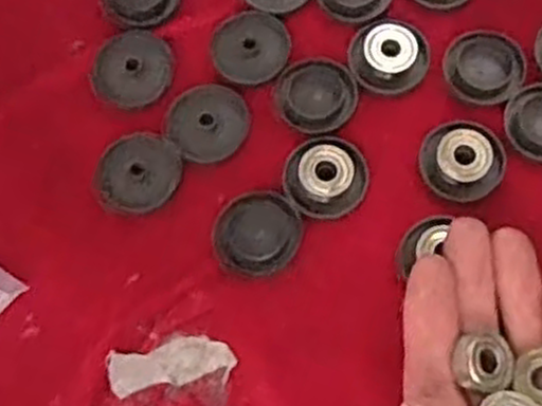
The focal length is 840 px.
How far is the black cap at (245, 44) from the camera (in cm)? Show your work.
Edges: (210, 49), (291, 49)
True span ~ 3.4 cm
Apparent span = 291 - 210 = 81 px
Depth = focal length * true span / apparent span = 840 * 3.4 / 81 = 35.3 cm
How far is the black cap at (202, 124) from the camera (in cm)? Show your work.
Edges: (165, 124), (250, 124)
True span ~ 3.5 cm
Apparent span = 250 - 165 = 85 px
Depth = focal length * true span / apparent span = 840 * 3.5 / 85 = 34.6 cm
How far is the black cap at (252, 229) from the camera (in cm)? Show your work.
Edges: (212, 234), (302, 234)
True span ~ 3.5 cm
Apparent span = 302 - 212 = 90 px
Depth = focal length * true span / apparent span = 840 * 3.5 / 90 = 32.7 cm
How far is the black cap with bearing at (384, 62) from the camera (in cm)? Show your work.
Edges: (348, 57), (429, 57)
True span ~ 3.4 cm
Apparent span = 429 - 348 = 81 px
Depth = focal length * true span / apparent span = 840 * 3.4 / 81 = 35.3 cm
